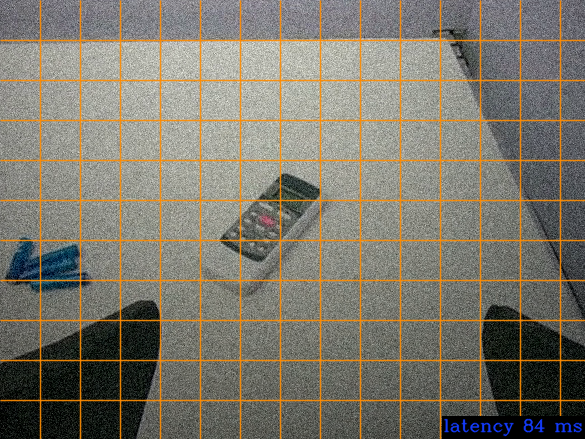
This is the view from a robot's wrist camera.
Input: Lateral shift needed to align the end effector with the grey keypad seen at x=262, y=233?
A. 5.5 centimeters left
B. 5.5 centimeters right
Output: A
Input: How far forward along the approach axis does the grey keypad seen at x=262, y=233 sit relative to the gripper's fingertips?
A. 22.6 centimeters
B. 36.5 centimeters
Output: A
